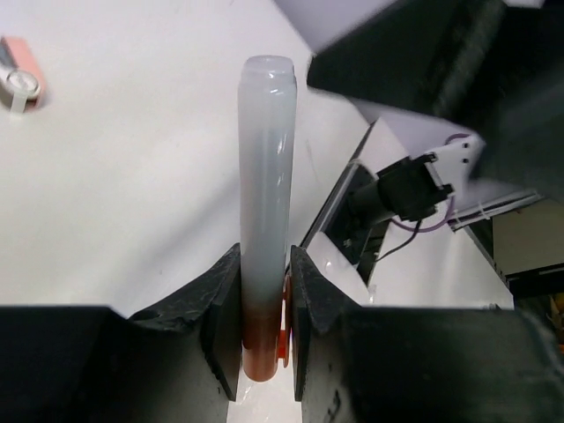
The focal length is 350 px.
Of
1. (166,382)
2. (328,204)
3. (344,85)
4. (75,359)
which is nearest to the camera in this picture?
(75,359)

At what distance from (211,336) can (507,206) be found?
0.818m

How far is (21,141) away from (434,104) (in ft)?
1.057

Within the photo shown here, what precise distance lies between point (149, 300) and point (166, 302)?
251 mm

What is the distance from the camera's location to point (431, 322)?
0.033 meters

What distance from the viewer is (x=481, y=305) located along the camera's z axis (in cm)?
77.3

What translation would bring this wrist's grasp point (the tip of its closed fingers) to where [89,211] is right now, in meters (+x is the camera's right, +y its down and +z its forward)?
(-0.166, -0.020, 0.158)

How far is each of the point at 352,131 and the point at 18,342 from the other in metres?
0.686

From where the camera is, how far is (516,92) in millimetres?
136

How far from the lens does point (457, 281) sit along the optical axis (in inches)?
28.89

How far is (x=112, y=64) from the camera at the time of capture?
1.241 feet

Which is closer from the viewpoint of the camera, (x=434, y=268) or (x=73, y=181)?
(x=73, y=181)

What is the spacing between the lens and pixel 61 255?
0.918ft

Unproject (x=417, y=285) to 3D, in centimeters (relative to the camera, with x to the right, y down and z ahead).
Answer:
(24.4, 12.7, 62.2)

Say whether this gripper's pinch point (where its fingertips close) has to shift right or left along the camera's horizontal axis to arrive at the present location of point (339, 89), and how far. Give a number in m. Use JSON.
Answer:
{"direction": "right", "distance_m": 0.027}

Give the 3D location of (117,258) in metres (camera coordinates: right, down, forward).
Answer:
(-0.147, 0.039, 0.308)

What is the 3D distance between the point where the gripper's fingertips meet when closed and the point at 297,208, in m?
0.342

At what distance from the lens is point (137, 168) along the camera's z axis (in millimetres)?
352

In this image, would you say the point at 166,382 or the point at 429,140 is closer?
the point at 166,382

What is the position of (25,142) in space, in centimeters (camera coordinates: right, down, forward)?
(-22.0, -6.2, 29.3)

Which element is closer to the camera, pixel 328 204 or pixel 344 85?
pixel 344 85

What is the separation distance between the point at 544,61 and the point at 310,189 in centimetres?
40.0

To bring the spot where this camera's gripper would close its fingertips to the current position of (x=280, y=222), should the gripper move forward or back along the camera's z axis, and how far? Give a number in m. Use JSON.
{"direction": "back", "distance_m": 0.058}

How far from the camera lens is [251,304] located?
107 mm

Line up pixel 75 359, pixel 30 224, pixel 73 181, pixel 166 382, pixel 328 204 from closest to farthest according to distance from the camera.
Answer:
pixel 75 359
pixel 166 382
pixel 30 224
pixel 73 181
pixel 328 204

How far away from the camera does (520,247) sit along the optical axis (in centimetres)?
394.1

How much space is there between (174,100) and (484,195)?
0.671 metres
